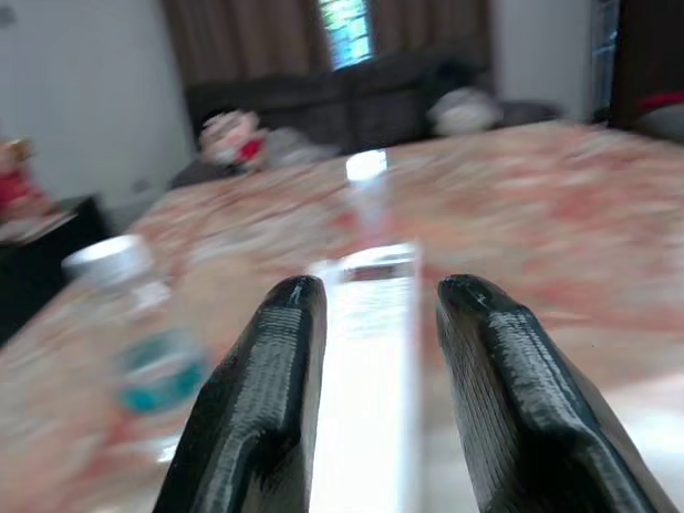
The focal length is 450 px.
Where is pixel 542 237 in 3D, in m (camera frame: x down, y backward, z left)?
(-0.021, -0.470, -0.211)

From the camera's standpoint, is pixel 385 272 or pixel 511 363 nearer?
pixel 511 363

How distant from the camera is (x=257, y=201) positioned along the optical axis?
0.82 meters

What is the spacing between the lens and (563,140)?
2.793ft

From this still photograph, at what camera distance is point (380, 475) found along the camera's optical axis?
0.21 m

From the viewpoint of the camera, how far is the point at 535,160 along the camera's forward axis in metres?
0.78

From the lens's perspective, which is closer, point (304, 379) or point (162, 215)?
point (304, 379)

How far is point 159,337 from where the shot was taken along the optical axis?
10.36 inches

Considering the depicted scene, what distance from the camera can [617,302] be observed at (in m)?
0.35

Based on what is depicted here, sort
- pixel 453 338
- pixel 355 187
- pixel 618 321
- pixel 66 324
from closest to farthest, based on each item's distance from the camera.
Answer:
1. pixel 453 338
2. pixel 618 321
3. pixel 66 324
4. pixel 355 187

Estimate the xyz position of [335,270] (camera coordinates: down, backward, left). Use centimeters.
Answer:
(1.2, -41.3, 0.6)

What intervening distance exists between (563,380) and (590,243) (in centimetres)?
43.9

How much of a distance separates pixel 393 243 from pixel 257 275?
0.518ft

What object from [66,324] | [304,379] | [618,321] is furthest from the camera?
[66,324]

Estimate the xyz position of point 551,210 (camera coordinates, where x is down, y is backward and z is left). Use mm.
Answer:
(-55, -530, -248)

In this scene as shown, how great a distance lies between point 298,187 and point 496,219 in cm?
42.3

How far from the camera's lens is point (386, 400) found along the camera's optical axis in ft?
0.82

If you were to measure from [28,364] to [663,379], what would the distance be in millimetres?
512

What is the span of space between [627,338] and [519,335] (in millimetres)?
299

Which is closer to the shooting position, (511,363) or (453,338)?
(511,363)

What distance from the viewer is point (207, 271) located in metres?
0.54

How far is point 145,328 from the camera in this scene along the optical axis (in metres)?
0.26
